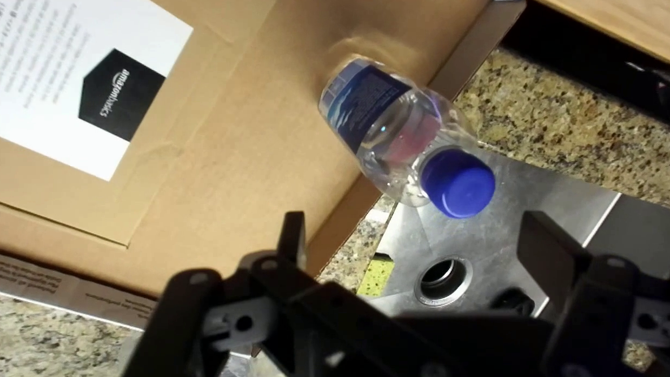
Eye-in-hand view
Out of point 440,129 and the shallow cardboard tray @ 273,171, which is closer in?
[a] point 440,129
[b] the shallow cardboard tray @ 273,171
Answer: a
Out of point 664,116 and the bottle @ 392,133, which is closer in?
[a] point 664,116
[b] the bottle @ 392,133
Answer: b
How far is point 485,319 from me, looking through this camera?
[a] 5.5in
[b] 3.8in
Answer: b
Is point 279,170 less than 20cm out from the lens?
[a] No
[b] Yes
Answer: a
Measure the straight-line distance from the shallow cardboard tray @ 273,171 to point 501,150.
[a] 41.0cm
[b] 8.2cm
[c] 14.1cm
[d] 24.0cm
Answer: d
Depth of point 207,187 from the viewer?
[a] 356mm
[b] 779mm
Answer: a
